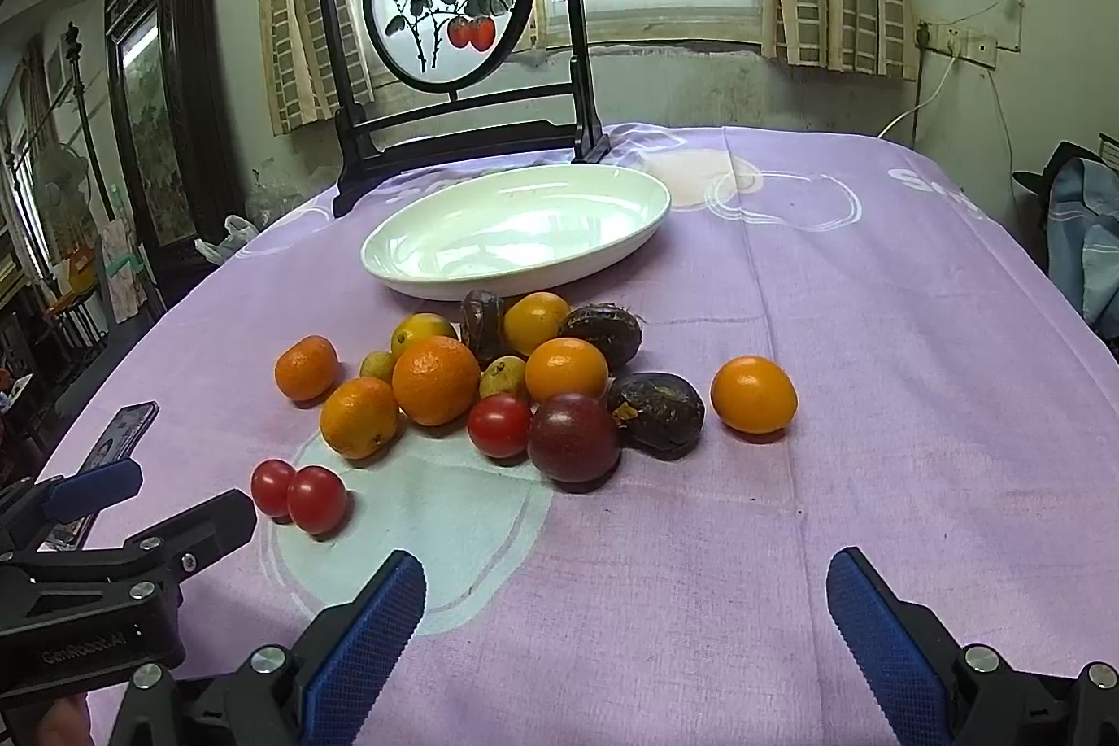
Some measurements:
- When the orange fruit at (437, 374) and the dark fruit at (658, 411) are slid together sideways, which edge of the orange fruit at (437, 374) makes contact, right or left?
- right
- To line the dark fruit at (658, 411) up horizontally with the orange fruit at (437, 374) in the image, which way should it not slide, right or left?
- right
